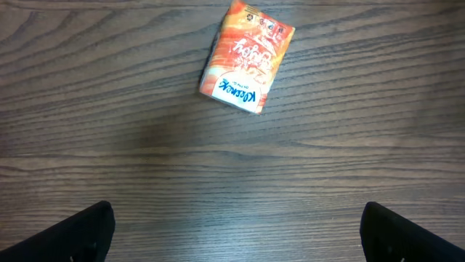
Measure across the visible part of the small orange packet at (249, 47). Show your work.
True span ~ 7.2 cm
Endpoints: (227, 102), (263, 14)
Span in the image = sqrt((263 - 227)**2 + (102 - 14)**2) = 95 px
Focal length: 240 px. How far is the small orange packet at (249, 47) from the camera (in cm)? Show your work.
Depth = focal length * true span / span in the image = 240 * 7.2 / 95 = 18.2 cm
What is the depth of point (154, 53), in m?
0.205
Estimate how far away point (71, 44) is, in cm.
19.9
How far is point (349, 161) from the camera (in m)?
0.233
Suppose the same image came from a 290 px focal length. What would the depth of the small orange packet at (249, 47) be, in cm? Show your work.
Depth = focal length * true span / span in the image = 290 * 7.2 / 95 = 22.0 cm
